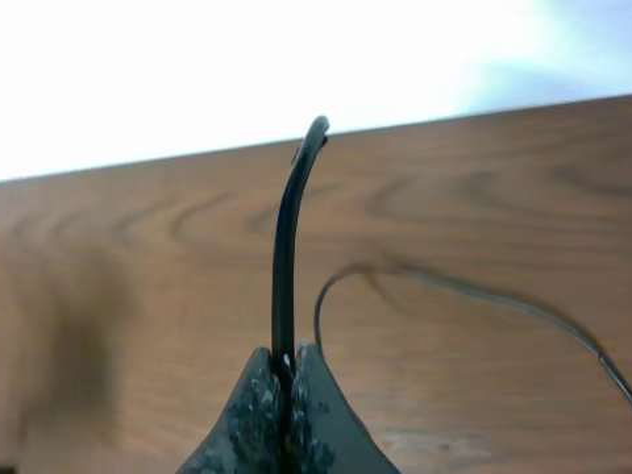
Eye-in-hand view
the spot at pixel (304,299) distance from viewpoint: 0.428 m.
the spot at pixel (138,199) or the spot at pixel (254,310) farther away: The spot at pixel (138,199).
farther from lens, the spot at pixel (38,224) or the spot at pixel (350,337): The spot at pixel (38,224).
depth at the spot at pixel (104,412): 0.454 m.
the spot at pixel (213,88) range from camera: 0.422 m.
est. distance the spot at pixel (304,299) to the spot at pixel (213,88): 0.230 m.
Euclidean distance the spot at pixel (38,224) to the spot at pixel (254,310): 0.381 m.
